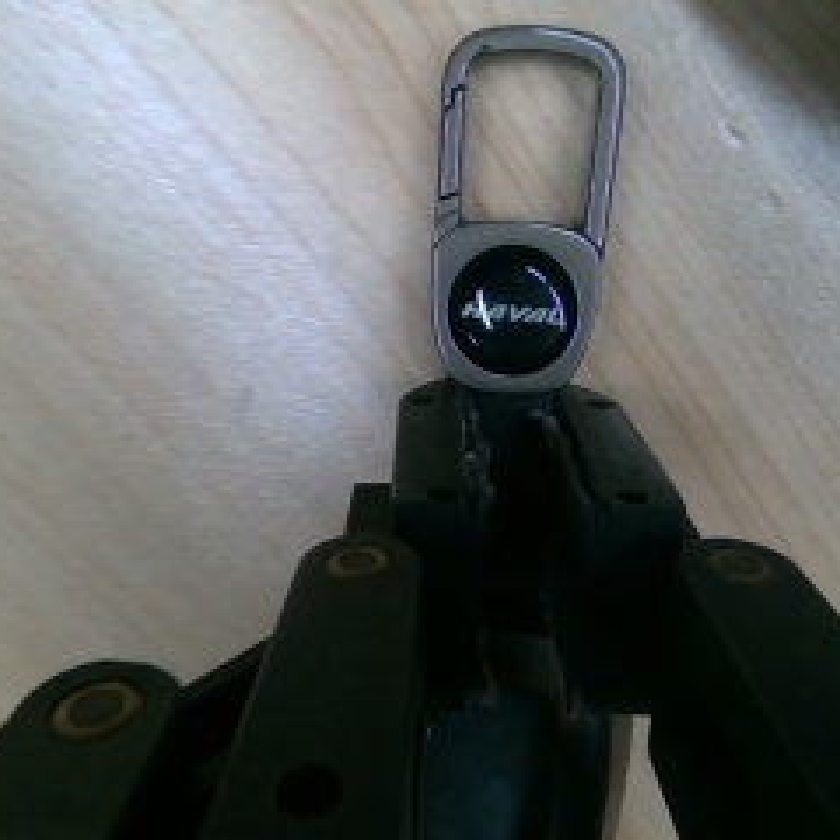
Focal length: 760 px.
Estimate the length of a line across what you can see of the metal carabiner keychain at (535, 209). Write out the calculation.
Real size ≈ 2.1 cm
Opposite edges: (439, 204), (607, 214)
Apparent size = sqrt((607 - 439)^2 + (214 - 204)^2) = 168 px
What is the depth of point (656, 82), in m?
0.09
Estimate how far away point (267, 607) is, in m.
0.12
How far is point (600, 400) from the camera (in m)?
0.10
